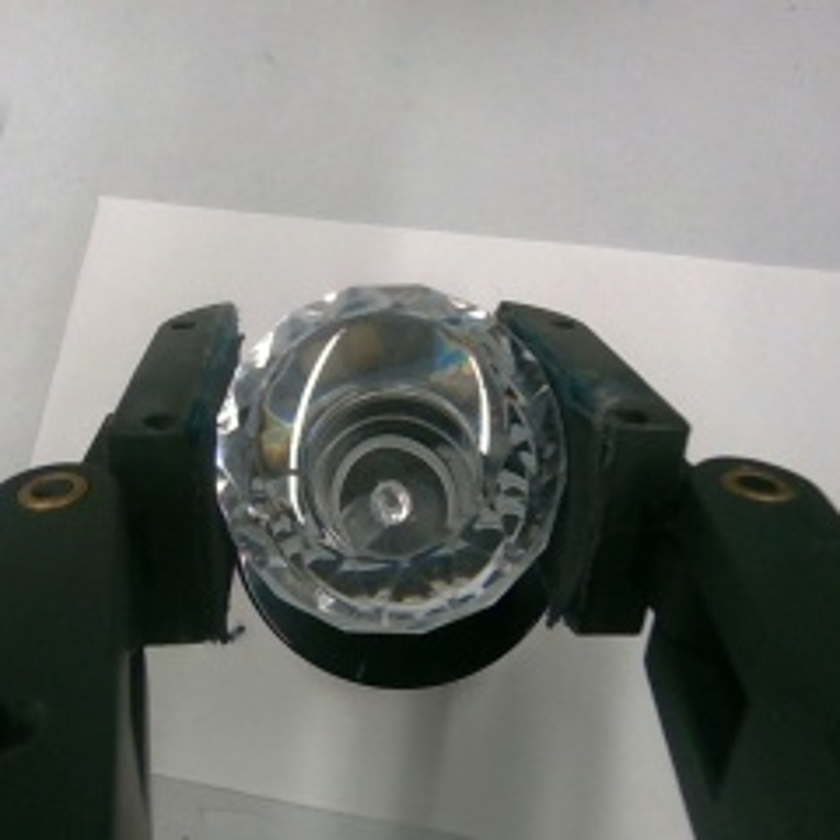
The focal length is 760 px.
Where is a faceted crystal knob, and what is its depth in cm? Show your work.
Pixel: (386, 428)
Endpoints: (218, 460), (561, 460)
Size in pixels = 561 - 218 = 343 px
Real size ≈ 4.0 cm
Depth = focal length · real size / size in pixels = 760 · 4.0 / 343 = 8.9 cm
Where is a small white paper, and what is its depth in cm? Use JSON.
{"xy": [516, 754], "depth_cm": 12.3}
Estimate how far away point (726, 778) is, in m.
0.067
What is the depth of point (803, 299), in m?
0.136
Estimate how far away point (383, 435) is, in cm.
9.2
